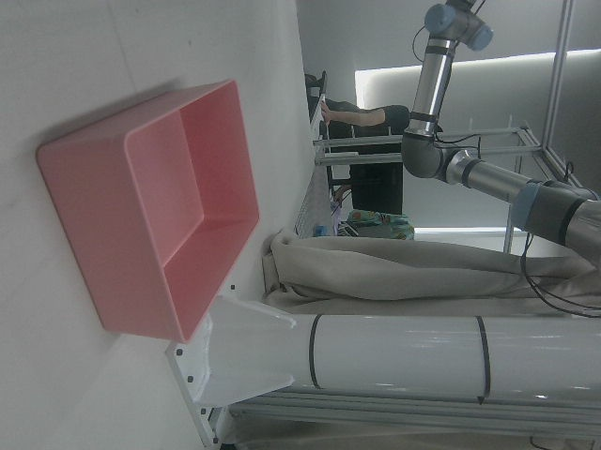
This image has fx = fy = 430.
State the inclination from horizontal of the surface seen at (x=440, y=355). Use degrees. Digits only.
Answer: 88
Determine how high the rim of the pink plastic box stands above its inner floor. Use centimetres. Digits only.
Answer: 10
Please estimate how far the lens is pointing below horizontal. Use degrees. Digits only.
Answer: 12
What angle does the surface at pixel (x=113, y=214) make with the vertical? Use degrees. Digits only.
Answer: 4
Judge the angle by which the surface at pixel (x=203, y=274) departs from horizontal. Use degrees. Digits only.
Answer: 90
